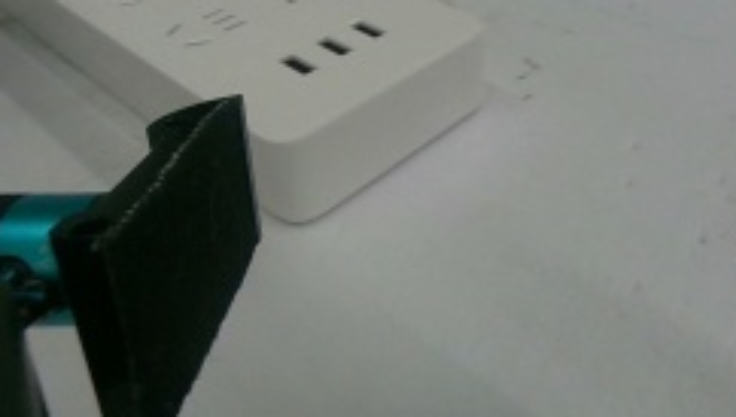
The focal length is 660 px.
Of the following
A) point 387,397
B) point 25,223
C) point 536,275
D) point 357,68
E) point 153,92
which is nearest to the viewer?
point 25,223

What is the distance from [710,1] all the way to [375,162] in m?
0.18

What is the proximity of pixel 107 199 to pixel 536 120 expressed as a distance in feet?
0.54

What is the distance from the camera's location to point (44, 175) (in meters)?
0.22

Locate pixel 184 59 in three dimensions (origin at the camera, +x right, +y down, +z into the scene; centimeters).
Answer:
(-5.4, -4.5, 20.3)

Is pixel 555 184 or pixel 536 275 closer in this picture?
pixel 536 275

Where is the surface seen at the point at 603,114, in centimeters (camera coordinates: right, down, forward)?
(8.1, -3.2, 21.7)

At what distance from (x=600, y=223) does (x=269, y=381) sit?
97mm

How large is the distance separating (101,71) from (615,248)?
7.18 inches

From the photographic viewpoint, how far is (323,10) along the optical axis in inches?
8.66

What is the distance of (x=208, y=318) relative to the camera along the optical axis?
0.307 ft

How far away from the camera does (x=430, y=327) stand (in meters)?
0.16

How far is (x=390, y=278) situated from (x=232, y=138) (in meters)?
0.08

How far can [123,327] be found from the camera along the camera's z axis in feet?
0.24

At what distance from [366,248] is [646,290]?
7.4cm

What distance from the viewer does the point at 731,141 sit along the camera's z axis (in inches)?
7.95

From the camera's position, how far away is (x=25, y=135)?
9.14 inches

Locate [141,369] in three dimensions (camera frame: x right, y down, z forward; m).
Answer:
(-0.024, 0.017, 0.077)

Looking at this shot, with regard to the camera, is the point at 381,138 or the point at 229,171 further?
the point at 381,138

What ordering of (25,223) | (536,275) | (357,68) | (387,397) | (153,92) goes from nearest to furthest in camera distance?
(25,223)
(387,397)
(536,275)
(357,68)
(153,92)

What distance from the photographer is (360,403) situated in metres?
0.15

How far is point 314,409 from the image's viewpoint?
0.15 metres

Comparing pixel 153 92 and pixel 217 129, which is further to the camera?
pixel 153 92
